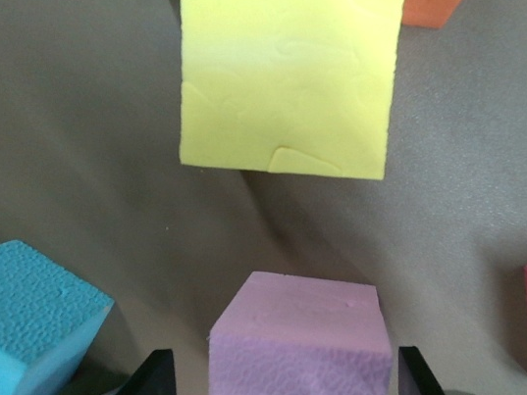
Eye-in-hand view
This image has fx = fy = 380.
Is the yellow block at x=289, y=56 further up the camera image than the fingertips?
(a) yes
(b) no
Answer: a
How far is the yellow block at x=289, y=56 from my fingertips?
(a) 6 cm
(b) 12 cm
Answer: b
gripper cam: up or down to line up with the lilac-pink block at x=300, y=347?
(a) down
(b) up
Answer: b
